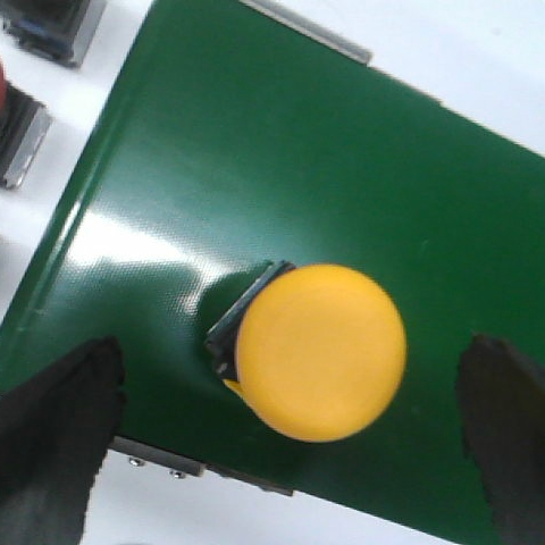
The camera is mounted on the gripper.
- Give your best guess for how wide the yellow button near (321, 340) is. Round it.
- 4 cm
